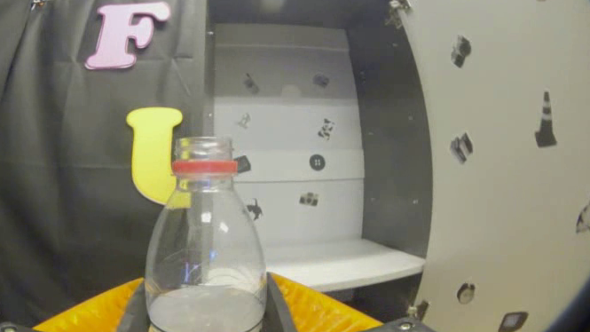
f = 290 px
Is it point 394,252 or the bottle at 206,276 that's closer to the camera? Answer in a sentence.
The bottle at 206,276 is the nearer one.
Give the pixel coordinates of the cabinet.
316,125
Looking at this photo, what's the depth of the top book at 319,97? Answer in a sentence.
I'd need a view that shows the top book, and this one doesn't.
